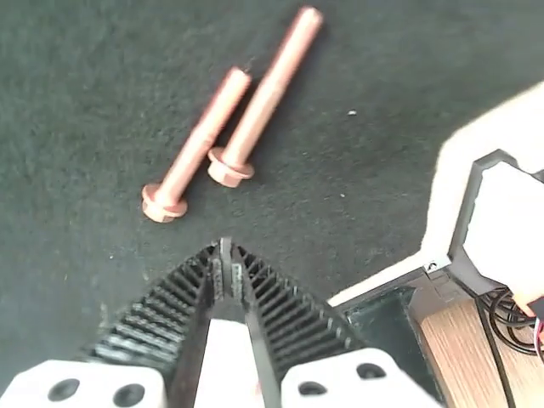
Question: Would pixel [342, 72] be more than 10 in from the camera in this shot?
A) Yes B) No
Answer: B)

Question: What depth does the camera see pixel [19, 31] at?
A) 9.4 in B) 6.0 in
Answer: B)

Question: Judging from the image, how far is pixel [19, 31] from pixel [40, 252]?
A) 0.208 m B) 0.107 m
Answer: B)

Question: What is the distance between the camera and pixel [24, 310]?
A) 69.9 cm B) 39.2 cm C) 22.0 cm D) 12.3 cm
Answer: C)

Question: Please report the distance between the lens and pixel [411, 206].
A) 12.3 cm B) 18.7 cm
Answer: B)

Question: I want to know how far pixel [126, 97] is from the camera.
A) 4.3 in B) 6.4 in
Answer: B)

